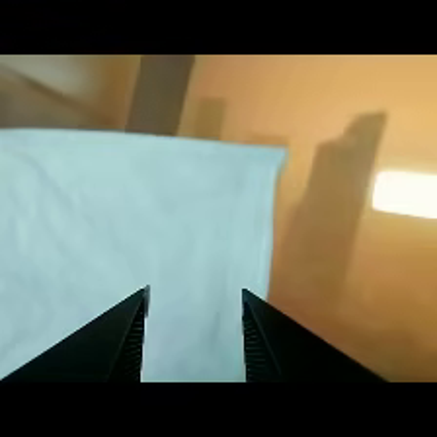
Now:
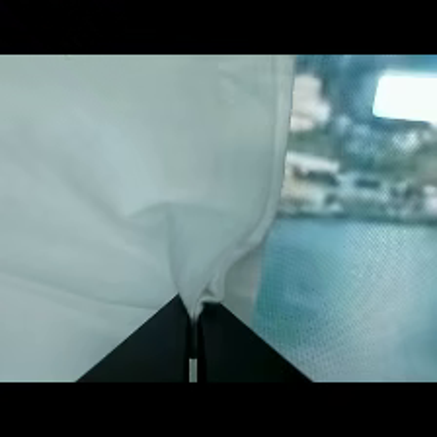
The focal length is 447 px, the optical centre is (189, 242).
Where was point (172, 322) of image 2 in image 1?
on the gripper
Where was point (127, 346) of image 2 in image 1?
on the gripper
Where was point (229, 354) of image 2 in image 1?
on the gripper
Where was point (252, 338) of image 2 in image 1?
on the gripper
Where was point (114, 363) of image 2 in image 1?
on the gripper
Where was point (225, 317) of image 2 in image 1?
on the gripper
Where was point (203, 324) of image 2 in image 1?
on the gripper
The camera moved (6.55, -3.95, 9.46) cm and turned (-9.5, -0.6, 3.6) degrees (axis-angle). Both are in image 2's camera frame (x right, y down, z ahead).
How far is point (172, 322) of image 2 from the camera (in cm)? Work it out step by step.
Same point in image 1: it moves with the camera, so can't triangulate
Depth by eye: about 15.8 cm
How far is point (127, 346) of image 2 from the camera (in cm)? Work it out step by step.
Same point in image 1: it moves with the camera, so can't triangulate
Depth by eye: about 13.9 cm
